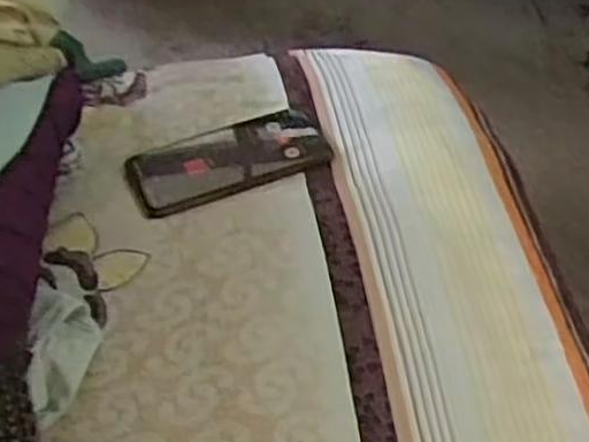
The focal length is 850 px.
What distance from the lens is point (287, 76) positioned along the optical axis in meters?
0.854

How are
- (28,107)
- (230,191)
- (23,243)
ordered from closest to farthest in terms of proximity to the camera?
1. (23,243)
2. (28,107)
3. (230,191)

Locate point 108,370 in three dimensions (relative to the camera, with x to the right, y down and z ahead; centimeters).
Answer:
(-13.0, 10.4, 59.3)

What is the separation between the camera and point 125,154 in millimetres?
771

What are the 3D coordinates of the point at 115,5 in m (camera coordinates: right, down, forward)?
(-0.438, -0.528, 2.116)

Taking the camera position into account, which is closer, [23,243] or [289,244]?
[23,243]

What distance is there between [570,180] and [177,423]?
1.467 metres

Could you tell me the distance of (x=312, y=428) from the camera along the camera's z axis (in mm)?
553

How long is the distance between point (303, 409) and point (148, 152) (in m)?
0.313

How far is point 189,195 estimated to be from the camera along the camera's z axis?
0.724m

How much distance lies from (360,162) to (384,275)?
146 mm

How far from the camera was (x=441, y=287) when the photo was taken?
0.662 meters

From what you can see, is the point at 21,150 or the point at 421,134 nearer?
the point at 21,150

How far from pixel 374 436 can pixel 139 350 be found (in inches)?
6.93

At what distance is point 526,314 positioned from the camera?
2.128 ft

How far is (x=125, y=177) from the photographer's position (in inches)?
29.19

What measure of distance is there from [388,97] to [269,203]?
201mm

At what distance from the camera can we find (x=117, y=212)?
2.345 feet

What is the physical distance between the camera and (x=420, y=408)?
57.9cm

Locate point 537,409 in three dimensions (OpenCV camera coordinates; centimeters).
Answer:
(17.2, 13.3, 59.8)

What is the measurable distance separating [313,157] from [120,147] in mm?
177

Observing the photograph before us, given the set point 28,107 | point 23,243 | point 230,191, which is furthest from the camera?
point 230,191

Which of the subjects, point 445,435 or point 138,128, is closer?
point 445,435
